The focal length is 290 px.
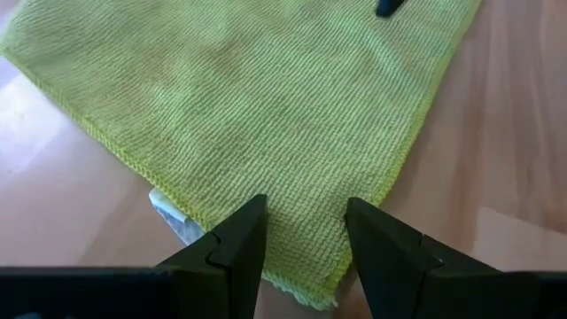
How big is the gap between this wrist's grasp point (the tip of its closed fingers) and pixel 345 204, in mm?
16

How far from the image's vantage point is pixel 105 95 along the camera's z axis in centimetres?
13.7

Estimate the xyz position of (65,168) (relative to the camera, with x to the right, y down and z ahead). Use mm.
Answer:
(-98, 3, 126)

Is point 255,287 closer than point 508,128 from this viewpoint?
Yes

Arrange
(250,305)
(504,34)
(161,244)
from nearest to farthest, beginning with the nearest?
(250,305) → (161,244) → (504,34)

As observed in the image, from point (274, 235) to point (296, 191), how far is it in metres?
0.02

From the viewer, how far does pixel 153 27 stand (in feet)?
0.50

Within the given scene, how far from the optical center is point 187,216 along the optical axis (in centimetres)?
11.5

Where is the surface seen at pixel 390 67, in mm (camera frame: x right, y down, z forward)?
(53, -48, 144)

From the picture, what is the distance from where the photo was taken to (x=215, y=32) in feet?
0.49

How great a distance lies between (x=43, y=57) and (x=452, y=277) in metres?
0.19

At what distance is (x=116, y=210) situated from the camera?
4.71 inches

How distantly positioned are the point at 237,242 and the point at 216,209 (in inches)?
1.85

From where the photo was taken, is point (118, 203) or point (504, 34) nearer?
point (118, 203)

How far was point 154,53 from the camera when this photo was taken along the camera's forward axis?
0.479 ft

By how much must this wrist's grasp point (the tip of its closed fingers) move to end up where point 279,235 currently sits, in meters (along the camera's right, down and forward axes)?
(-0.013, 0.009, 0.001)

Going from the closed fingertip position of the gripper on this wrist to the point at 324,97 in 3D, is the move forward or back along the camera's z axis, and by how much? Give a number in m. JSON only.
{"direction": "forward", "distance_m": 0.026}

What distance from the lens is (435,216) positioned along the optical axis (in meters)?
0.12

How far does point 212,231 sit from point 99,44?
0.434 feet

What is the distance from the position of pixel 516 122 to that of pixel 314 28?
10.9 centimetres

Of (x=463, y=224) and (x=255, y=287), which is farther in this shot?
(x=463, y=224)

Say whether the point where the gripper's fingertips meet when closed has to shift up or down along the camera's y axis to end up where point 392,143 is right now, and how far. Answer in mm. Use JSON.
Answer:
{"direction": "up", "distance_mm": 27}

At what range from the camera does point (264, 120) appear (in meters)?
0.13

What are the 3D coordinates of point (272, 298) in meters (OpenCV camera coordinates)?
(-0.005, 0.051, 0.107)

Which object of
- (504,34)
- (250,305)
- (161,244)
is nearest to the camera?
(250,305)

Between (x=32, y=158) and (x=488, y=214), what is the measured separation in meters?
0.20

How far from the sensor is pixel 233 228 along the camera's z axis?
78 mm
